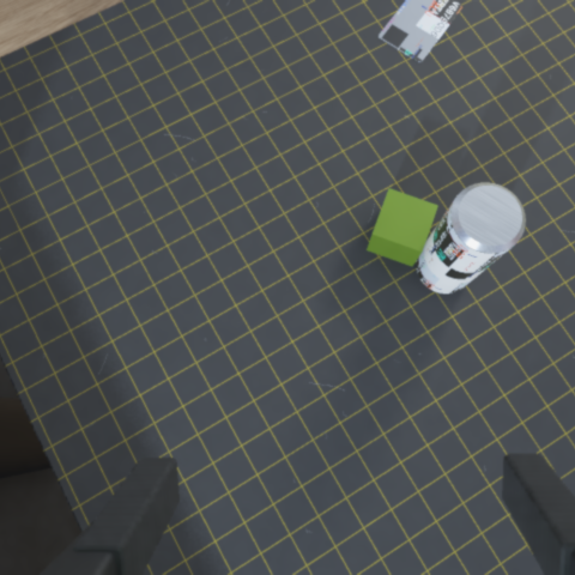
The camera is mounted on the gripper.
How should the jaws travel relative to themselves to get to the can near (471, 237)? Answer: 9.3 centimeters to the right, 3.8 centimeters up and 24.9 centimeters forward.
How should the jaws travel relative to themselves to get to the cube near (401, 228)? Answer: 5.7 centimeters to the right, 3.9 centimeters up and 34.4 centimeters forward.
How should the jaws travel relative to themselves to get to pixel (568, 260)? Answer: 22.2 centimeters to the right, 0.6 centimeters up and 38.8 centimeters forward.
How should the jaws travel relative to themselves to get to pixel (253, 182)? Answer: 8.0 centimeters to the left, 7.9 centimeters up and 40.5 centimeters forward.
In image terms, is pixel (552, 349) left of the end effector? Return a boolean. Answer: False
